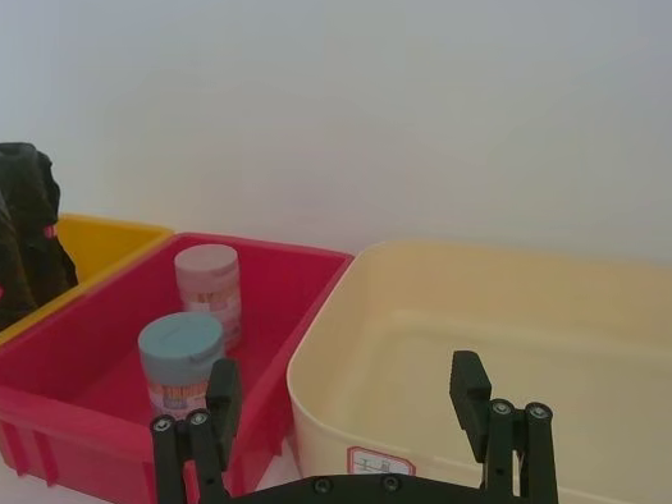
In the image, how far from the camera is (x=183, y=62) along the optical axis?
497mm

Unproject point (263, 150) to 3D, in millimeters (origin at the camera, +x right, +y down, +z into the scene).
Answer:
(-74, -103, 510)

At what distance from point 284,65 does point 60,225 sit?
277 millimetres

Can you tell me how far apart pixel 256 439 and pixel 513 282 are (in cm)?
25.9

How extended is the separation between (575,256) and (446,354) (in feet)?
0.43

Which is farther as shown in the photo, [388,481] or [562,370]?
[562,370]

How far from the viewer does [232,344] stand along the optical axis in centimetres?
41.3

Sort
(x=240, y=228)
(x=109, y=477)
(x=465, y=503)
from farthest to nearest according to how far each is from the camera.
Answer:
(x=240, y=228) → (x=109, y=477) → (x=465, y=503)

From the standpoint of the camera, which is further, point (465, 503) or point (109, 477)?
point (109, 477)

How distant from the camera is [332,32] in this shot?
0.43 metres

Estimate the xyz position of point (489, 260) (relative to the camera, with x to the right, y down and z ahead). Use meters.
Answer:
(0.130, 0.007, 0.428)

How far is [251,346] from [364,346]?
0.10 meters

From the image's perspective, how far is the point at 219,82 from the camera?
1.614ft

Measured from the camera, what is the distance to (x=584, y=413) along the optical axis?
35.9 cm

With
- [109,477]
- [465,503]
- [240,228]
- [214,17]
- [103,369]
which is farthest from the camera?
[240,228]

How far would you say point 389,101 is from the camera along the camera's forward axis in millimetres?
438

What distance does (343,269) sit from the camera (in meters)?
0.41

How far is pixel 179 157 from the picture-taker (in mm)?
549

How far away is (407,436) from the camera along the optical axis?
0.34 meters

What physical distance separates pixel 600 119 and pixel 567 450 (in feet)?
0.81

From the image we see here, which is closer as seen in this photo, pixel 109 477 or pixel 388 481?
pixel 388 481

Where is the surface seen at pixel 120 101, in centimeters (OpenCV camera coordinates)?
(-23.5, -16.5, 54.6)

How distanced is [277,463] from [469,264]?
23.0 centimetres
